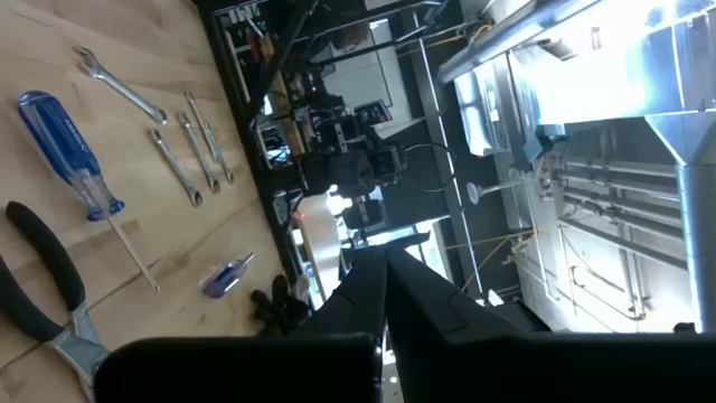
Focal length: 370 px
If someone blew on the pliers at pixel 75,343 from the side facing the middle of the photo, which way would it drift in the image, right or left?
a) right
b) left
b)
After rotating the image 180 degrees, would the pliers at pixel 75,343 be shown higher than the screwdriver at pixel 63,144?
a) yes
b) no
a)
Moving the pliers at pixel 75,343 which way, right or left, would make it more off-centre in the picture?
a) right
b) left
b)
